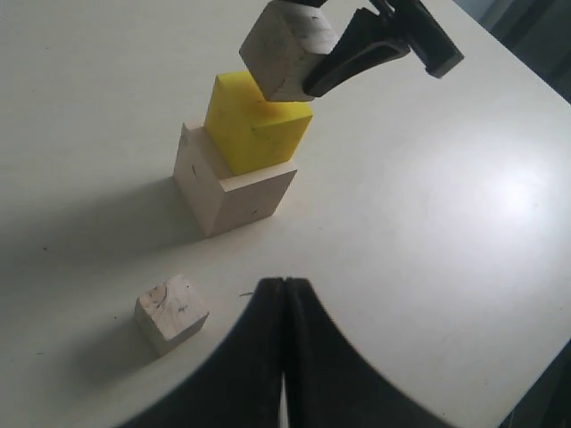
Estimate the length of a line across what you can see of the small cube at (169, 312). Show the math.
Actual size ~ 5.0 cm
Opposite edges: (144, 331), (198, 293)
Size in the image = sqrt((198 - 144)**2 + (331 - 293)**2) = 66 px
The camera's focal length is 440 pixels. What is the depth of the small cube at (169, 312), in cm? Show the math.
Depth = focal length * actual size / size in the image = 440 * 5.0 / 66 = 33.3 cm
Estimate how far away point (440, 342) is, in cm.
43.4
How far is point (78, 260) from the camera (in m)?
0.37
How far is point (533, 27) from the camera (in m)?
1.76
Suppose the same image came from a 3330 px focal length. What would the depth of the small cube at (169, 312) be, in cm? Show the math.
Depth = focal length * actual size / size in the image = 3330 * 5.0 / 66 = 252.3 cm
